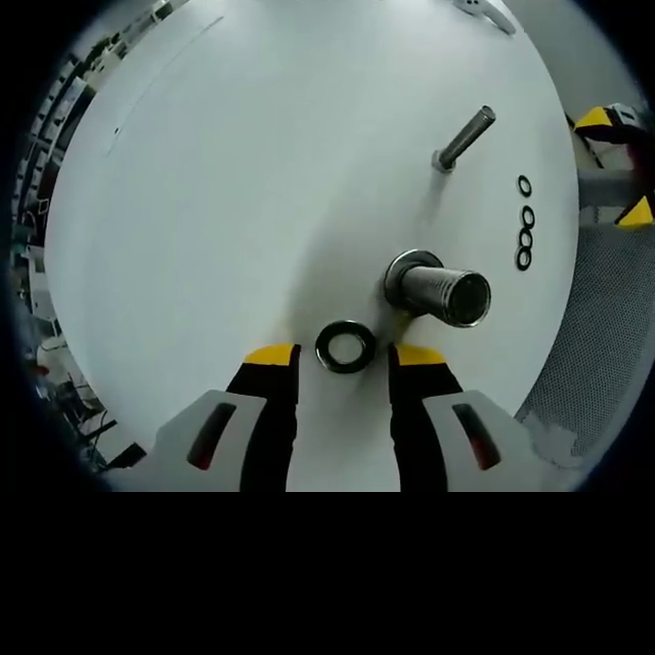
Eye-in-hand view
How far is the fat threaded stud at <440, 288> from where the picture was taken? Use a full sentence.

The fat threaded stud at <440, 288> has a depth from the camera of 67 mm.

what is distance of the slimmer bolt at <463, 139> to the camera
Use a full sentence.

From the lens, the slimmer bolt at <463, 139> is about 94 mm away.

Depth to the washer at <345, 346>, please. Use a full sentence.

Seen from the camera, the washer at <345, 346> lies at a depth of 126 mm.

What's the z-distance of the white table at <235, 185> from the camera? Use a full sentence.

The white table at <235, 185> is at a depth of 134 mm.

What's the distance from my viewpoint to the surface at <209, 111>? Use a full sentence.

The distance from the camera to the surface at <209, 111> is 138 mm.

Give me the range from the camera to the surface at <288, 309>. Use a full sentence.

The estimated depth of the surface at <288, 309> from the camera is 129 mm.

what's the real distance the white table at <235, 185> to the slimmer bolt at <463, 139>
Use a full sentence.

The white table at <235, 185> and the slimmer bolt at <463, 139> are 147 mm apart.

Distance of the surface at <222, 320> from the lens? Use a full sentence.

From the viewpoint of this photo, the surface at <222, 320> is 128 mm away.

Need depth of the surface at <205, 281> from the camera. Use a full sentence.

The surface at <205, 281> sits 130 mm from the camera.

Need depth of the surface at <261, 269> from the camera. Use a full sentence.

From the lens, the surface at <261, 269> is about 130 mm away.

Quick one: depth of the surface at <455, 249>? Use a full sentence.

From the lens, the surface at <455, 249> is about 130 mm away.

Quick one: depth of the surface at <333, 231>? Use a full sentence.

From the viewpoint of this photo, the surface at <333, 231> is 131 mm away.

